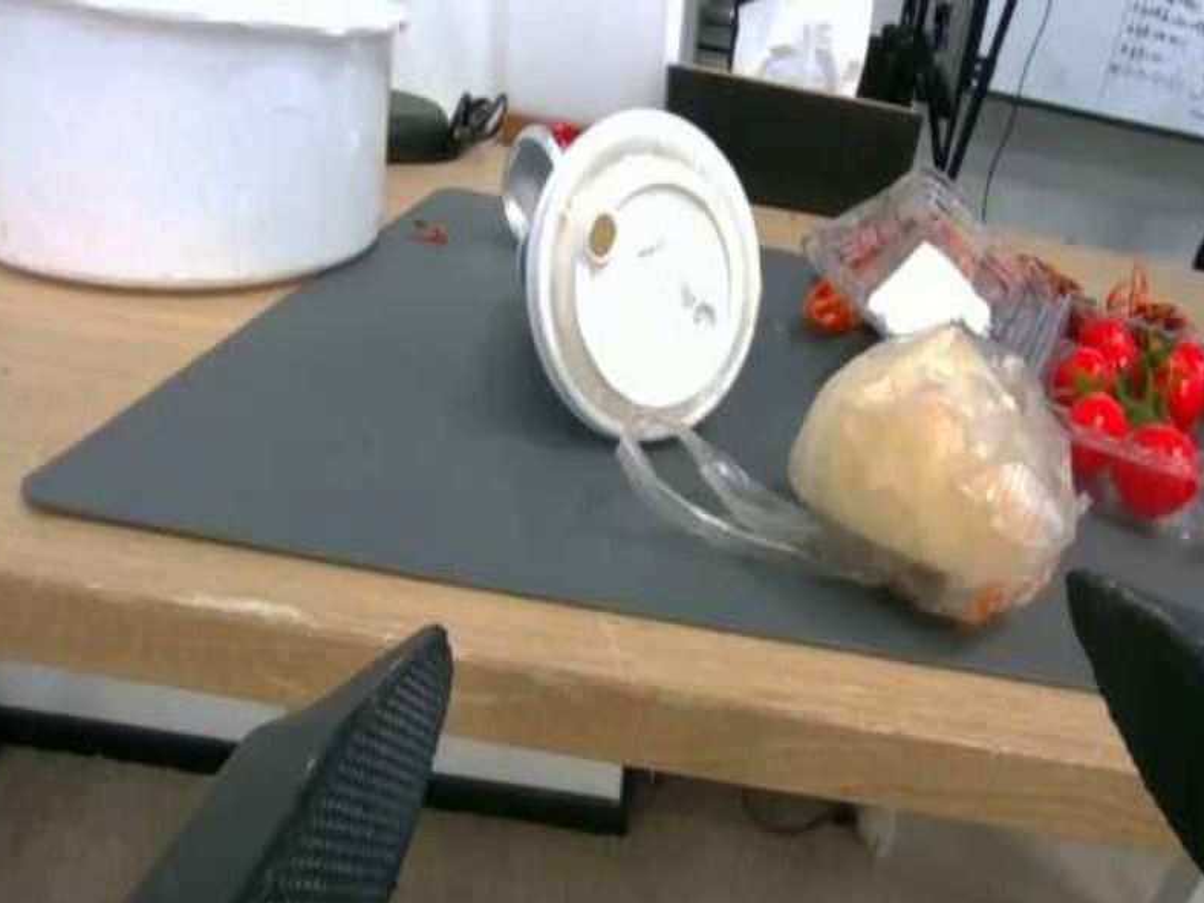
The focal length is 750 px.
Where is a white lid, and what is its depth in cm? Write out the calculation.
Pixel: (644, 242)
Endpoints: (527, 273), (759, 273)
Size in the image = 759 − 527 = 232 px
Actual size ≈ 8.7 cm
Depth = focal length × actual size / size in the image = 750 × 8.7 / 232 = 28.1 cm
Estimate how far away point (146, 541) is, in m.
0.21
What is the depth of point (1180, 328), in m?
0.45
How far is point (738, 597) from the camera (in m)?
0.23
